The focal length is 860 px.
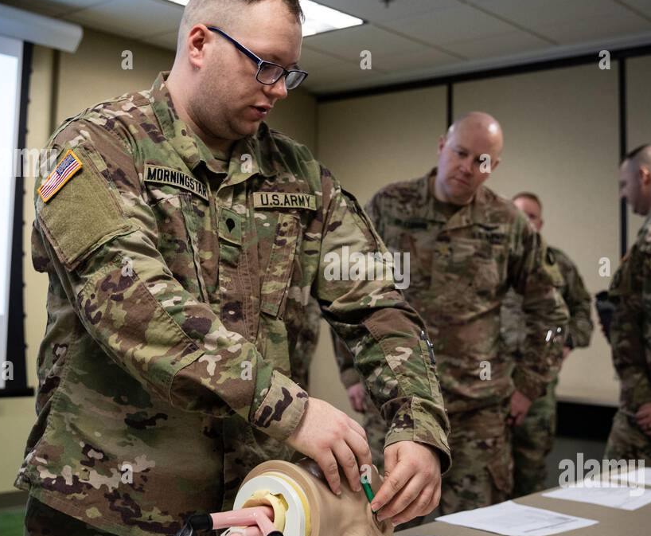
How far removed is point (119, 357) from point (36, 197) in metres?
0.31

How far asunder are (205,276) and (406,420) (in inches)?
14.8

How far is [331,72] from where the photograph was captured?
247 inches

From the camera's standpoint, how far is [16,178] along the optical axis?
496cm

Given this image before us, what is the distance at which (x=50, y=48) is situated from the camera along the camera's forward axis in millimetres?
5164

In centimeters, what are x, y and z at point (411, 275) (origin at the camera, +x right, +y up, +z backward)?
(31, -3, -309)

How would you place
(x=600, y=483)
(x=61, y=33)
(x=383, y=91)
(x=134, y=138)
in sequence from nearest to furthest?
(x=134, y=138)
(x=600, y=483)
(x=61, y=33)
(x=383, y=91)

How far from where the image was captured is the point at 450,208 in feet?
10.2

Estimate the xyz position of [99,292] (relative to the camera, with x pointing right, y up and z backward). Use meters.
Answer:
(-0.28, -0.03, -1.09)

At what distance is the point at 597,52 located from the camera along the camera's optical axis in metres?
5.33

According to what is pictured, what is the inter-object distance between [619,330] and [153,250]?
2.39 m

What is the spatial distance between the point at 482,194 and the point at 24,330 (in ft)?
9.89

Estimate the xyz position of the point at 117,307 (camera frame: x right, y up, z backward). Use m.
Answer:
(-0.26, -0.05, -1.08)

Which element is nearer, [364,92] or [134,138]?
[134,138]

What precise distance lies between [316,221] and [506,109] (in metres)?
4.62

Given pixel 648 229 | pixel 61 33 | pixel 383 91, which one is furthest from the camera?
pixel 383 91

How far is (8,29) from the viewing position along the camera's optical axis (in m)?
4.80

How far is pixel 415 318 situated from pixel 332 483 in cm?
40

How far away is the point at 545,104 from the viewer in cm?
560

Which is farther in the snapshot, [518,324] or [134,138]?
[518,324]

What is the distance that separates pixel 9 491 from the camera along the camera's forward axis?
4972mm

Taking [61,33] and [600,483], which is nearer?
[600,483]

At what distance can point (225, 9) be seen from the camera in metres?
1.34
